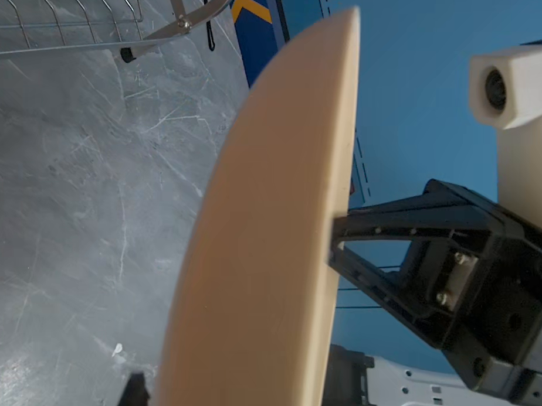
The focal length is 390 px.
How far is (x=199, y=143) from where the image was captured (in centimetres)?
51.4

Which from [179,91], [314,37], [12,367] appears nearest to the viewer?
[314,37]

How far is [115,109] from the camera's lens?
1.195 ft

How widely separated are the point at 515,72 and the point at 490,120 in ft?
0.094

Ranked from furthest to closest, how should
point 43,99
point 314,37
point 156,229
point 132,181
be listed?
point 156,229
point 132,181
point 43,99
point 314,37

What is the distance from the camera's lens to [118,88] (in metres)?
0.371

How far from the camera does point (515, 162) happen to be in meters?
0.227

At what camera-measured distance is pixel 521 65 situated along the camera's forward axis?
19.4cm

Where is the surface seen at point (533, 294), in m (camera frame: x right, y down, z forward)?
(0.106, 0.035, 0.202)

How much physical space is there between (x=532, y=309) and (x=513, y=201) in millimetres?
57

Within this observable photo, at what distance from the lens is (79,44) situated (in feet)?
1.068

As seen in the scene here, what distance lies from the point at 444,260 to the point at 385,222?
3.0cm

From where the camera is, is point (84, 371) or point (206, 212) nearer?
point (206, 212)

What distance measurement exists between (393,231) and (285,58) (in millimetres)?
134

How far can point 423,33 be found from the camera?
2.300ft

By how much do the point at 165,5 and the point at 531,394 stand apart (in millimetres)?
483

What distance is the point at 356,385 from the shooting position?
48.5 centimetres

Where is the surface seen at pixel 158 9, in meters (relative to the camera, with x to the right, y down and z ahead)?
(-0.142, -0.229, 0.462)

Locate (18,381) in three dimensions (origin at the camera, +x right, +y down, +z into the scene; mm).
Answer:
(-169, 112, 241)

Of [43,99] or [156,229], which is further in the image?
[156,229]

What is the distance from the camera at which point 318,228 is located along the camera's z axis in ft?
0.258

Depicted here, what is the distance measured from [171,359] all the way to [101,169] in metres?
0.303

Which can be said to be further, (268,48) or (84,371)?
(268,48)
